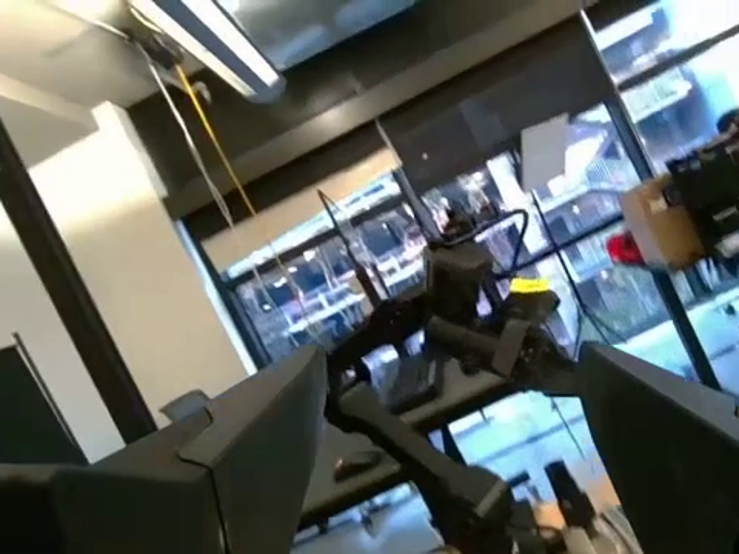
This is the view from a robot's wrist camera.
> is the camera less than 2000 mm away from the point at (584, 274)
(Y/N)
N
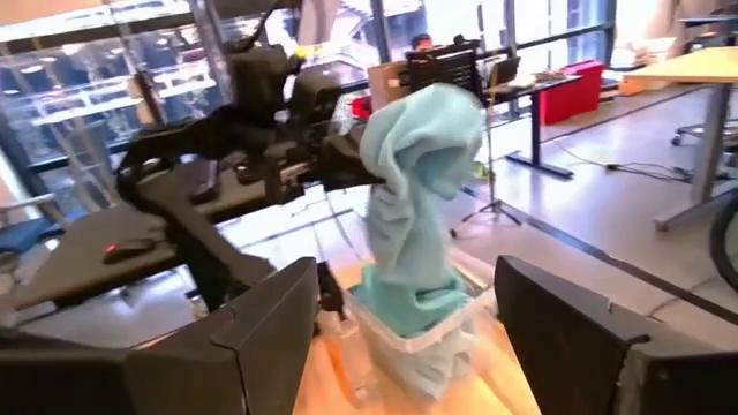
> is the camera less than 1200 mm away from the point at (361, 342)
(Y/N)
Y
